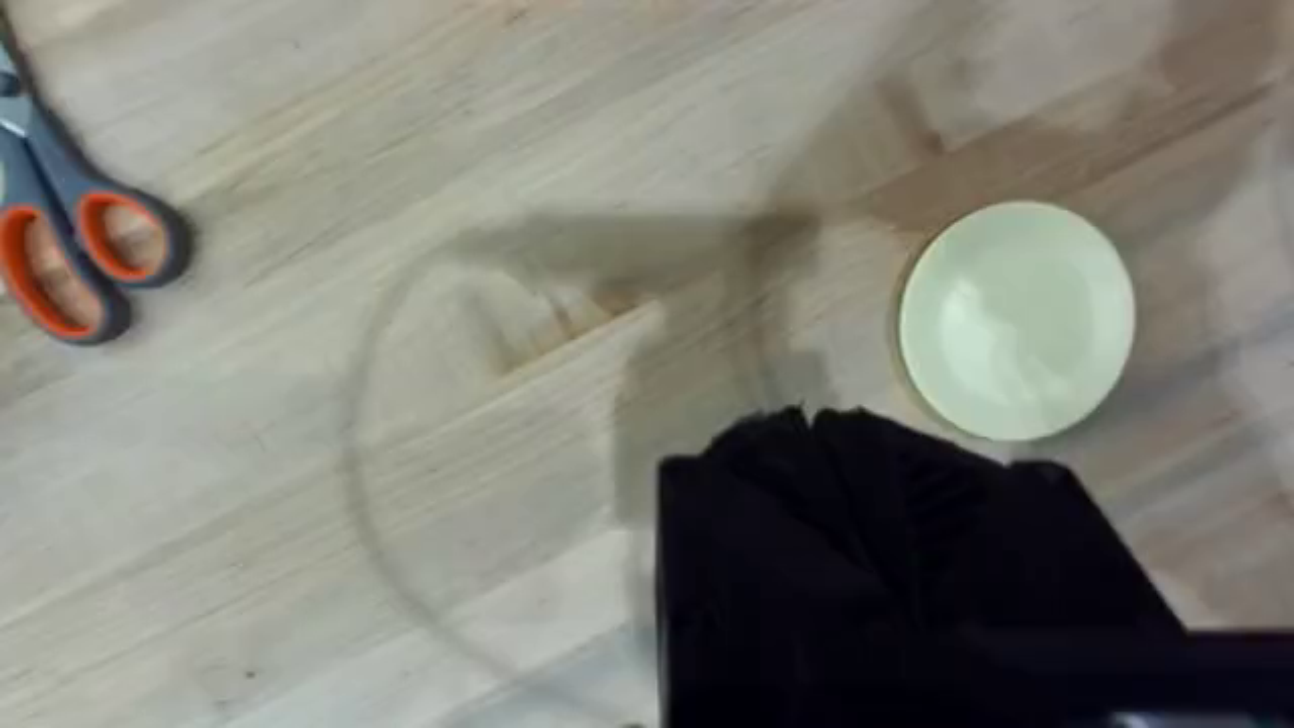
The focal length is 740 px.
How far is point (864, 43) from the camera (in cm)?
35.0
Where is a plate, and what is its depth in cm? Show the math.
Pixel: (1018, 306)
Opposite edges: (898, 321), (1135, 321)
Span in pixels = 1135 - 898 = 237 px
Real span ≈ 11.4 cm
Depth = focal length × real span / span in pixels = 740 × 11.4 / 237 = 35.6 cm
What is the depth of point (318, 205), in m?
0.346
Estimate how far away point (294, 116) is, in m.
0.343
